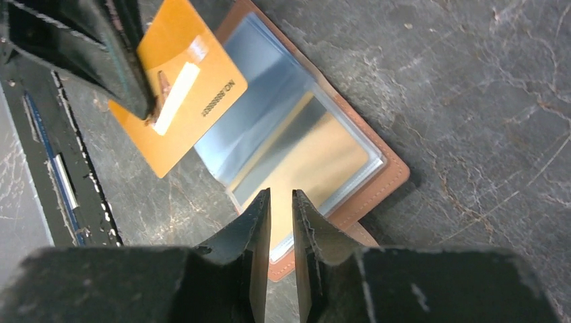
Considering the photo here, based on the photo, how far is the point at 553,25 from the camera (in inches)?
4.86

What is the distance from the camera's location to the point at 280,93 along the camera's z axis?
6.84 inches

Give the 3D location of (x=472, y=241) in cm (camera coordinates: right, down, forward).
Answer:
(9.2, 3.8, 14.1)

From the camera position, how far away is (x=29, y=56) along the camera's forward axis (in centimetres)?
14.9

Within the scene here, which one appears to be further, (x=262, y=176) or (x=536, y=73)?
(x=262, y=176)

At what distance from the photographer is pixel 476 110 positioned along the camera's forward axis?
13.8 cm

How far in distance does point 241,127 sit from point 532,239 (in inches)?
6.36

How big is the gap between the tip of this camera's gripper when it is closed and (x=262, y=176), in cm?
3.7

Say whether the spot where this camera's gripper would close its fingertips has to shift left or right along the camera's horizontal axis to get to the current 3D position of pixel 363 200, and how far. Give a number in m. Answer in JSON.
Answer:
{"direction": "right", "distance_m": 0.042}

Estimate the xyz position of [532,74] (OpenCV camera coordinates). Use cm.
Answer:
(11.0, -3.9, 12.7)

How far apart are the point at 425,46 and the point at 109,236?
0.319 metres

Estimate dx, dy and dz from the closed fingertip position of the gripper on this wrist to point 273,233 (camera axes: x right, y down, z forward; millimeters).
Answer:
(-5, 27, 28)

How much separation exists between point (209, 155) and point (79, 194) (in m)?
0.212

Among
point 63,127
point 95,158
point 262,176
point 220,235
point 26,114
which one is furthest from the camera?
point 26,114

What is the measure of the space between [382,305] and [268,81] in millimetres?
162

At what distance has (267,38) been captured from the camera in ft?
0.577

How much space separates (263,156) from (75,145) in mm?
256

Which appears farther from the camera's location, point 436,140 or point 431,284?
point 436,140

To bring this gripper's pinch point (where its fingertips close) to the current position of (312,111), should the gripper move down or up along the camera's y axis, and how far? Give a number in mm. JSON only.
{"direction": "up", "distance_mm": 46}

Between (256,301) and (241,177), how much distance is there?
122mm

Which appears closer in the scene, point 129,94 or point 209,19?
point 129,94

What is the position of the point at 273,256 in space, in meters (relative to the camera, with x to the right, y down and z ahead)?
(-0.006, 0.057, 0.176)

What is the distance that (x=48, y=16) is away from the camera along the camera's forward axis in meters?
0.141

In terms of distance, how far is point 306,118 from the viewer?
6.58 inches

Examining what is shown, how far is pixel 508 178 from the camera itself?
0.436 ft

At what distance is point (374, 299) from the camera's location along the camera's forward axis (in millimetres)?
30

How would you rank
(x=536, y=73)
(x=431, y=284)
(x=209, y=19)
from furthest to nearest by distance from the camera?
(x=209, y=19)
(x=536, y=73)
(x=431, y=284)
